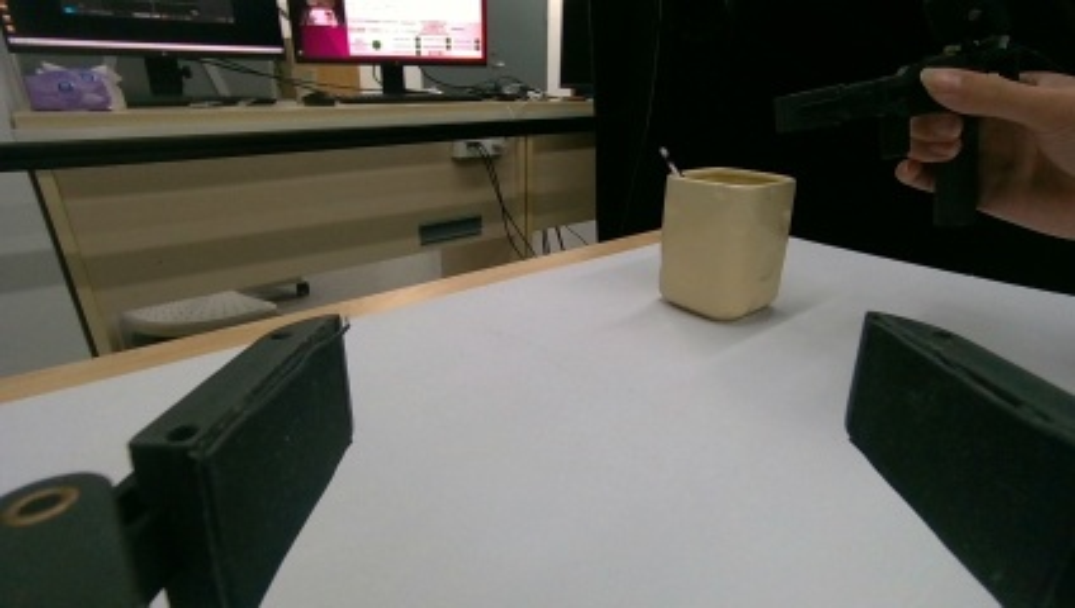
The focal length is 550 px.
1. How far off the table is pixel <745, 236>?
Its height is 7.3 centimeters.
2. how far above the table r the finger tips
The tips are 13.1 centimeters up.
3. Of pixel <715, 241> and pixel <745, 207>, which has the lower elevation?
It's pixel <715, 241>.
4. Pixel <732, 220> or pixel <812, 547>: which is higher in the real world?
Pixel <732, 220> is higher.
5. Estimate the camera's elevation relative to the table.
It's 18.0 centimeters up.
